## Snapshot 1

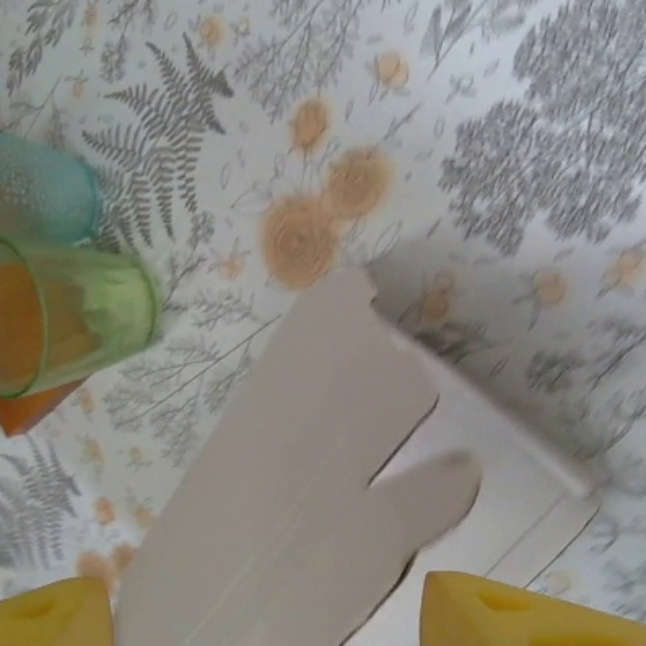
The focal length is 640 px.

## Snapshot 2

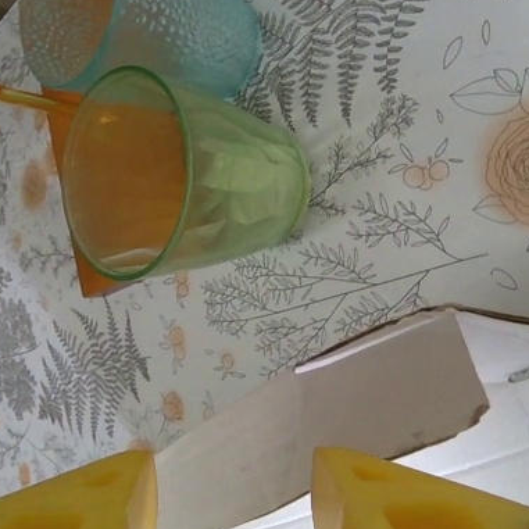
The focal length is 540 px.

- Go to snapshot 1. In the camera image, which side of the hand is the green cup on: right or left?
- left
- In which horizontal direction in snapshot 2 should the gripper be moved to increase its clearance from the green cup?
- right
